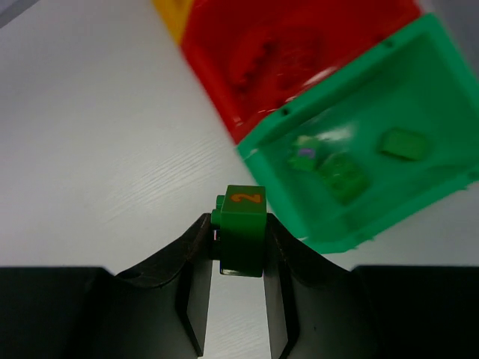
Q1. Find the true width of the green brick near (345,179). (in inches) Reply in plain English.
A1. For the green brick near (345,179), the width is 1.4 inches.

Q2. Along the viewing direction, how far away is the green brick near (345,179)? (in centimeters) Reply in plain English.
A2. Measured from the camera, the green brick near (345,179) is 28.3 centimeters away.

